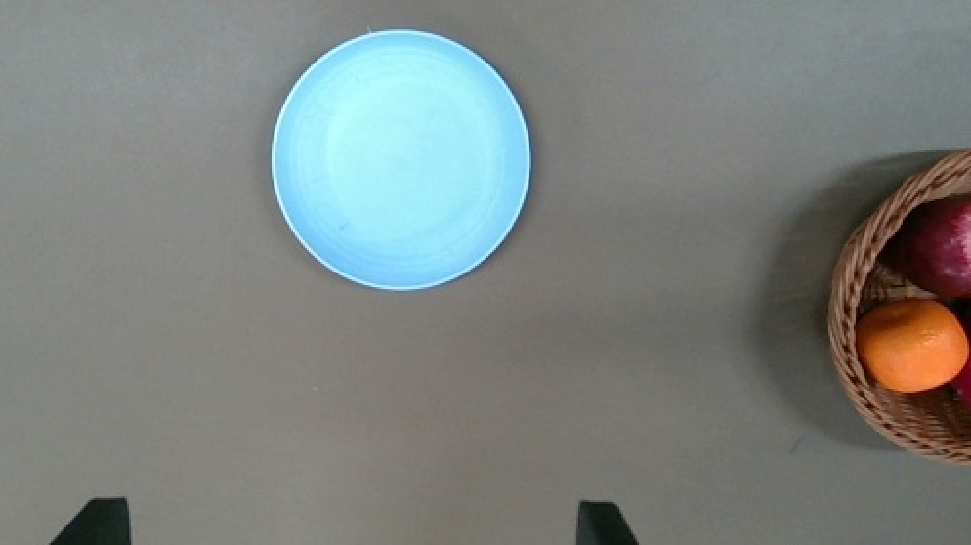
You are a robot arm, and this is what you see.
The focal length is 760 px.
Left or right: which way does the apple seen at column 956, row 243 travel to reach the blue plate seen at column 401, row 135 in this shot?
Left
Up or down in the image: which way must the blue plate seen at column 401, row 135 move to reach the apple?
Down
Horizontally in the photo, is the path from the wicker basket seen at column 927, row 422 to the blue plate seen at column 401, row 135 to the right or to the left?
Left
